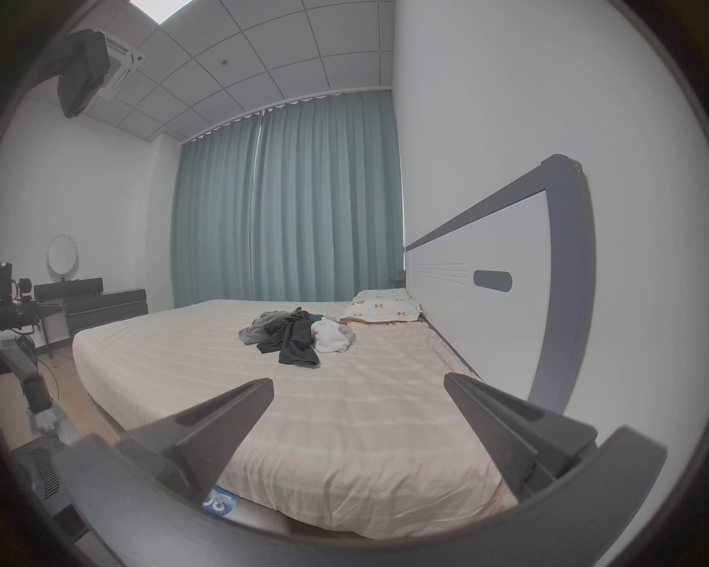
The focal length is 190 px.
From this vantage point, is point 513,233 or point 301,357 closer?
point 513,233

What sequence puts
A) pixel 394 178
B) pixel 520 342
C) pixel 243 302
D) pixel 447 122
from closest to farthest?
pixel 520 342
pixel 447 122
pixel 243 302
pixel 394 178

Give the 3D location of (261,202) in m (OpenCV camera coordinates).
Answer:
(-1.064, -0.946, 1.985)

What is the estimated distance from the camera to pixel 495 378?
1.066ft

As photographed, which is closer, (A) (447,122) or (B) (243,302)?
(A) (447,122)

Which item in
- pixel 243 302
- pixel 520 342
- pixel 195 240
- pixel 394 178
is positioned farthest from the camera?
pixel 195 240

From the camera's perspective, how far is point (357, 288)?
78.45 inches

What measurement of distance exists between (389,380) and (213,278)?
8.440ft

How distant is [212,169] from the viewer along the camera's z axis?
79.49 inches

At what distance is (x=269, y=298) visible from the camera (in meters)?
2.085

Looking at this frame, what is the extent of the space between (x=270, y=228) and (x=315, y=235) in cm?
54.0

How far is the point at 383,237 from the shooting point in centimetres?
191.3

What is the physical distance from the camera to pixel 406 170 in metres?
1.430

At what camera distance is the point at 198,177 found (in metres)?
2.057

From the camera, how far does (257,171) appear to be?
194.9cm

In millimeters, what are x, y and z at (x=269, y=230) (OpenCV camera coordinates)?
(-956, -604, 2007)

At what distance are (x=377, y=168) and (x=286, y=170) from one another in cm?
102.9

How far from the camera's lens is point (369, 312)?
3.313ft

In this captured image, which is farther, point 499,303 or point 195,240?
point 195,240

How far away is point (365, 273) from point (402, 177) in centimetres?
102.4

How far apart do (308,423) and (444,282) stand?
2.045 feet

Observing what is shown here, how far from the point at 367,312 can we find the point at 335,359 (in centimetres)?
44.4

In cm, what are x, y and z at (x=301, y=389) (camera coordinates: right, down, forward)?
(-13.2, 26.7, 43.8)
